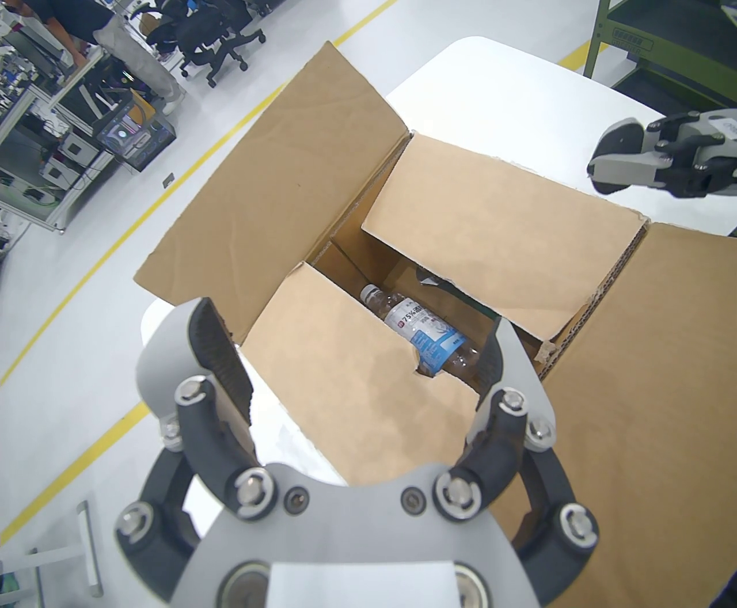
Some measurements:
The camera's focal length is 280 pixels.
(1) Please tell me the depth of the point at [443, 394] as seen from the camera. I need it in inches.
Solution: 7.9 inches from the camera.
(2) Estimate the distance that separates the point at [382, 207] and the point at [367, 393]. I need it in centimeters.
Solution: Close to 20.5 centimeters.
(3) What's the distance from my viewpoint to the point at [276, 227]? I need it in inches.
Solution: Looks like 11.2 inches.
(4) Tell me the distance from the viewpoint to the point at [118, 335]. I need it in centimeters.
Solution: Approximately 171.2 centimeters.
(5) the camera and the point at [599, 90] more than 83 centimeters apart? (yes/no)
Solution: no
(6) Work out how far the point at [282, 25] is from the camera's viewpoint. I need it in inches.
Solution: Depth: 88.9 inches.
